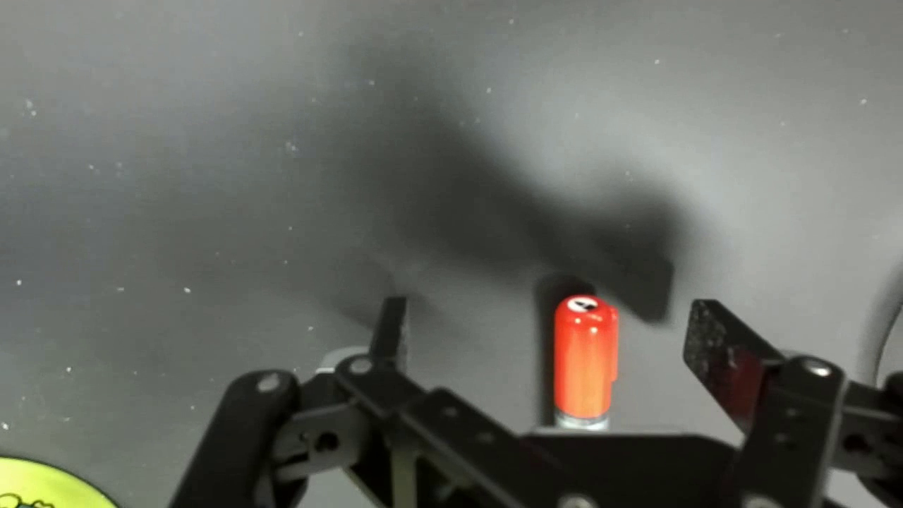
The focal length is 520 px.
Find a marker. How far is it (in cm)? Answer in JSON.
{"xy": [584, 315], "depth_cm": 15.9}
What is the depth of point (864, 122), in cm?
15.8
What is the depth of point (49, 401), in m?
0.175
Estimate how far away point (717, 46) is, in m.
0.147
